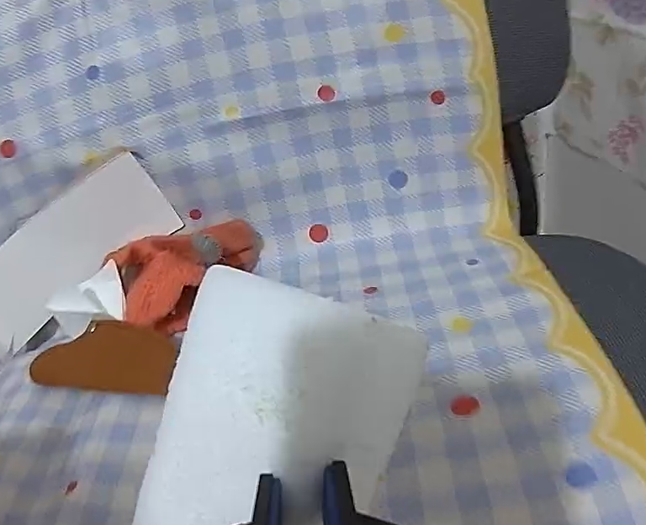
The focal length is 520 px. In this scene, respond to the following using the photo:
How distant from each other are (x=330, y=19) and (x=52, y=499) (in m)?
0.364

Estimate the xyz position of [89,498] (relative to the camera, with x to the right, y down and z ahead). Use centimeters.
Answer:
(-12.2, 11.9, 22.9)

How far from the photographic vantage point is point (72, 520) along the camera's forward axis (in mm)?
216

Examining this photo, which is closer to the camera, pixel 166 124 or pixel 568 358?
pixel 568 358

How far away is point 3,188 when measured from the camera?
36.4 cm

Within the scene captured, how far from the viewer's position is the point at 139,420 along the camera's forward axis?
0.911 feet

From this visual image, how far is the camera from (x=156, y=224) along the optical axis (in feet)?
1.315

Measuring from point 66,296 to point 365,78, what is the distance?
0.916 ft

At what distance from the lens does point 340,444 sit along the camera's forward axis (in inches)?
4.49

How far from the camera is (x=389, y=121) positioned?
386 mm

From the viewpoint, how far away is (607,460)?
20.0 centimetres

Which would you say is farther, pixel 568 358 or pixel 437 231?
pixel 437 231

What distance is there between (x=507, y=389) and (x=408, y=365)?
0.542ft

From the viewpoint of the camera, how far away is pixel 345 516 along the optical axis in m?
0.090

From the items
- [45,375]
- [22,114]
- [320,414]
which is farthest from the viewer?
[22,114]

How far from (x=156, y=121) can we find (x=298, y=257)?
0.514ft

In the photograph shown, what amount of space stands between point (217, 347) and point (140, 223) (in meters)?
0.288

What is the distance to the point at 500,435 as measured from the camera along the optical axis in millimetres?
231

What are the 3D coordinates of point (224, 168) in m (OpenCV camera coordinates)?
(-0.074, -0.074, 0.392)

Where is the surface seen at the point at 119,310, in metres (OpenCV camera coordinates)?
(-0.147, 0.032, 0.355)

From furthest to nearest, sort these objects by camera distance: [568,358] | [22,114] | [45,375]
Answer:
[22,114]
[45,375]
[568,358]
